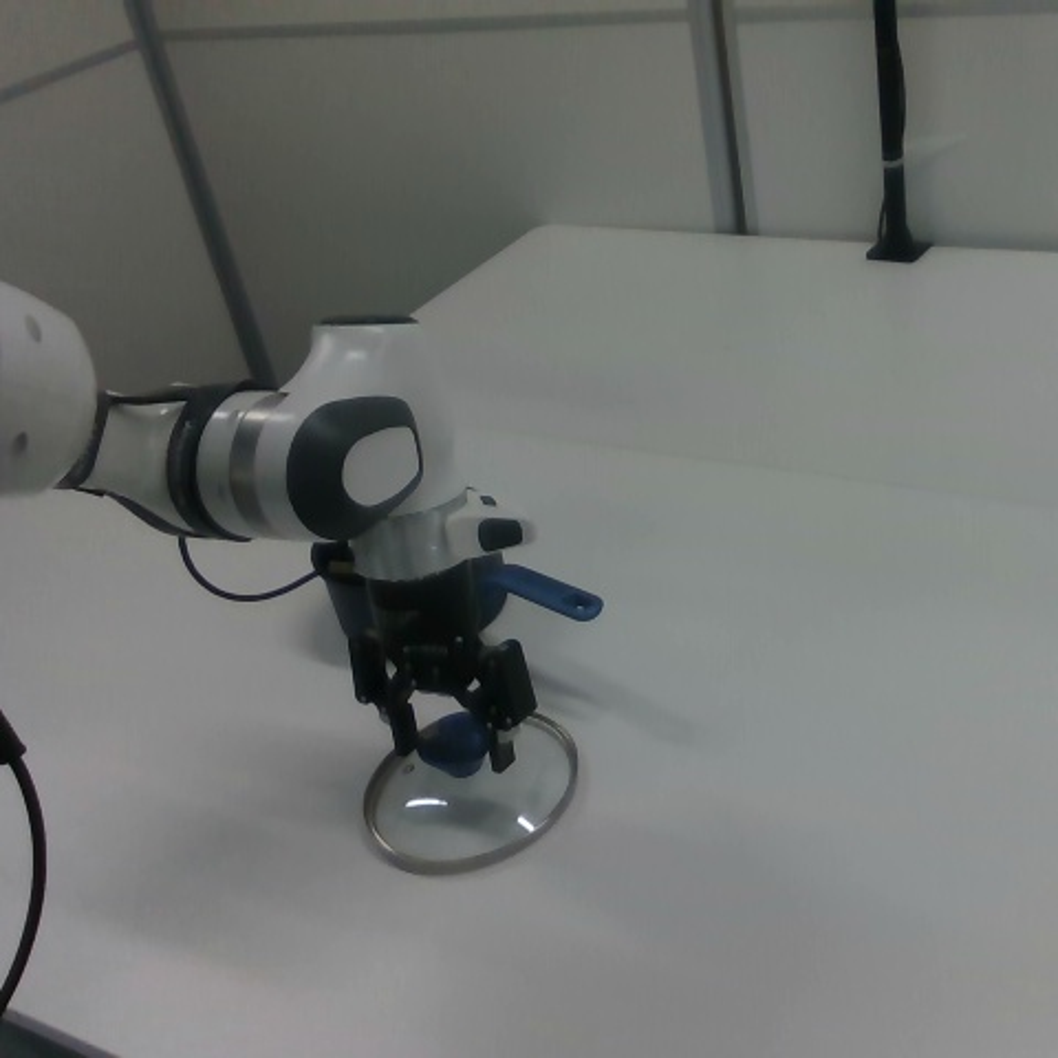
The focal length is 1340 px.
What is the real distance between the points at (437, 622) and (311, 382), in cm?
20.1
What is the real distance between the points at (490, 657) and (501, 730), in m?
0.064
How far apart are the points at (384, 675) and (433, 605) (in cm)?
12.6
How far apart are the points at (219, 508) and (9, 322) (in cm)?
23.9
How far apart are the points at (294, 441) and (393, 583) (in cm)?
18.2
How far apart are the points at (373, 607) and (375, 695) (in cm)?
10.4
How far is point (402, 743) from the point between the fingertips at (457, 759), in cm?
4.6
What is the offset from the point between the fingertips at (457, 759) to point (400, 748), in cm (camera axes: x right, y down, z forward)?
-4.6, -0.7, 0.8
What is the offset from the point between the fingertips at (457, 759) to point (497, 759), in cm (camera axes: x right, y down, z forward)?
3.6, -0.6, -3.6
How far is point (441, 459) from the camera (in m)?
0.930
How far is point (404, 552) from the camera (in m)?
0.923
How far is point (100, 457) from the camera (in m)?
0.804
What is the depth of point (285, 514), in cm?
82.1
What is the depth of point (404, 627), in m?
0.951
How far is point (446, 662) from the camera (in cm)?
98.1
